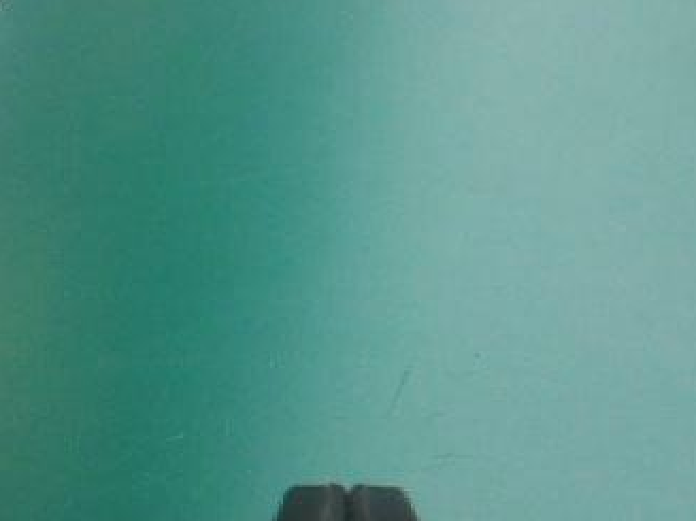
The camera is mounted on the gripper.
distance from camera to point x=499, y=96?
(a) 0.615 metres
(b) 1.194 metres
a
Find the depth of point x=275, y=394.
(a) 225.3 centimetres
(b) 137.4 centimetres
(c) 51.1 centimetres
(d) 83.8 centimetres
c
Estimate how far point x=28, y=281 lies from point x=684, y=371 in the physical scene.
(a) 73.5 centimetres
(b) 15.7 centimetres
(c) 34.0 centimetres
c
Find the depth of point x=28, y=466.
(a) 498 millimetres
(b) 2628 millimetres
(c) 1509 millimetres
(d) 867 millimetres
a
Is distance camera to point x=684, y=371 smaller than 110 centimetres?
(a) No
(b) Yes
b
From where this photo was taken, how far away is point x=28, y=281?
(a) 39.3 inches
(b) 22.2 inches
b
